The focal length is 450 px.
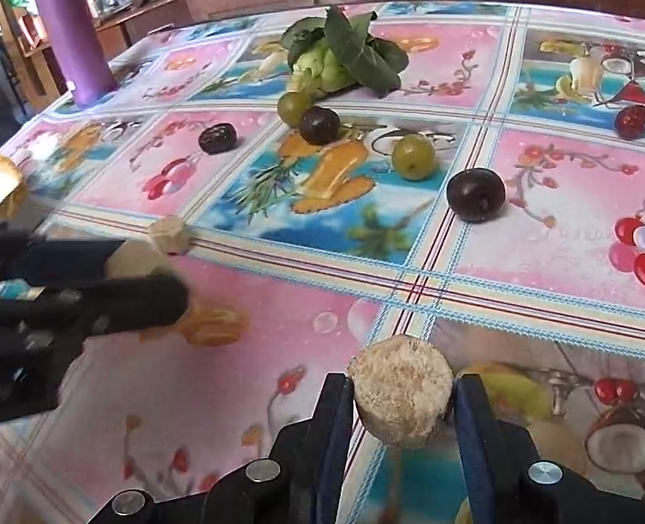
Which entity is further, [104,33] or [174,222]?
[104,33]

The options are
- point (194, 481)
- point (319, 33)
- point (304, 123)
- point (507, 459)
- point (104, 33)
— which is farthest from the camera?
point (104, 33)

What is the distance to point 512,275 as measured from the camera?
0.178 meters

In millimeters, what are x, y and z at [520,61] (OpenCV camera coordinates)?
(151, -163, 307)

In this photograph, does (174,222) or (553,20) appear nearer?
(174,222)

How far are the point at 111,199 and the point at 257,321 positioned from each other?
0.182 metres

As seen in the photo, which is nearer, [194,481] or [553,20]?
[194,481]

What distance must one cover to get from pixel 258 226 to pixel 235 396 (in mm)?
98

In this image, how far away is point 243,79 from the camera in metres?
0.406

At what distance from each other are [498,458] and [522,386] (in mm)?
74

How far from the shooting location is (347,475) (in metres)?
0.138

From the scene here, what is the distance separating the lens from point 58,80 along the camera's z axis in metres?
1.864

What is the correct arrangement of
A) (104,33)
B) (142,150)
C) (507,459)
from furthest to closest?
1. (104,33)
2. (142,150)
3. (507,459)

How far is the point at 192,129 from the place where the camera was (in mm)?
349

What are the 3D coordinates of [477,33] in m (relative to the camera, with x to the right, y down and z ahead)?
(0.127, -0.200, 0.338)

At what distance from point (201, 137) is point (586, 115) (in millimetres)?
265

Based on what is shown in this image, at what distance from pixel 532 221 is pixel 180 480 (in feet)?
0.626

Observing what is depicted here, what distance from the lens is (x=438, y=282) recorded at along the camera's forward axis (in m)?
0.185

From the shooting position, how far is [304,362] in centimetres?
17.3

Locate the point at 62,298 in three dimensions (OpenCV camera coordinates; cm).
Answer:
(-8.0, 1.0, 12.0)

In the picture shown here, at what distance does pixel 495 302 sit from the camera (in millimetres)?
171

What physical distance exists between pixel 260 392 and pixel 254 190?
0.132 metres

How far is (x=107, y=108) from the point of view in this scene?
464mm
